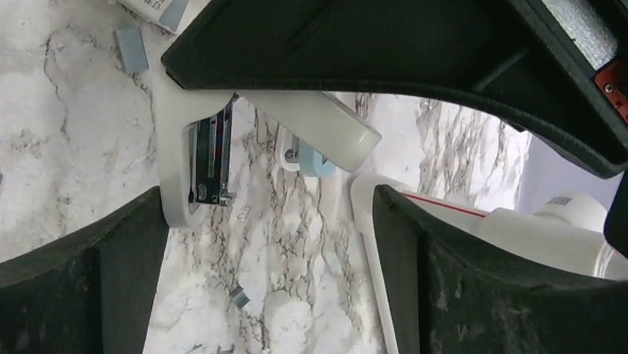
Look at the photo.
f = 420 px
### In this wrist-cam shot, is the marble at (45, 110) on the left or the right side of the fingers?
Left

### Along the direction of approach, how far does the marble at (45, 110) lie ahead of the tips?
2.7 inches

